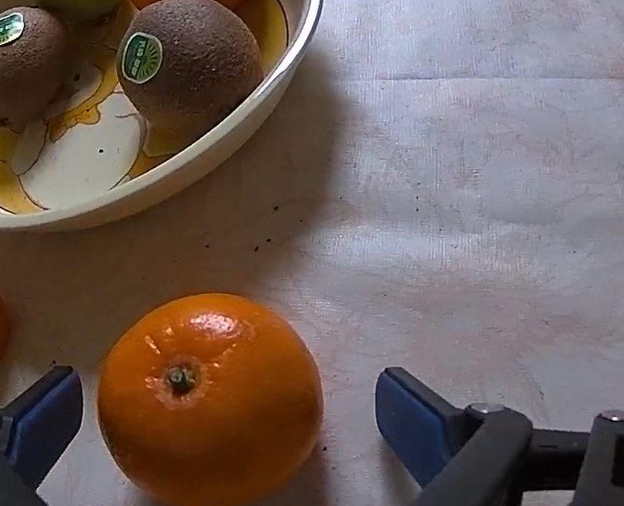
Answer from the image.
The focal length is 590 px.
Q1. Give a pixel on a large orange, and its distance along the optical axis in meters.
A1. (210,402), 0.134 metres

Q2. How much distance lies between the surface at (182,425) and the surface at (550,250), point to point? In meters, please.
A2. About 0.126 metres

Q3. Give me the direct distance from the surface at (131,228) to the surface at (459,14). In meters, please.
A3. About 0.167 metres

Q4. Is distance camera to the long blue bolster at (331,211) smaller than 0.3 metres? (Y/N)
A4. Not found

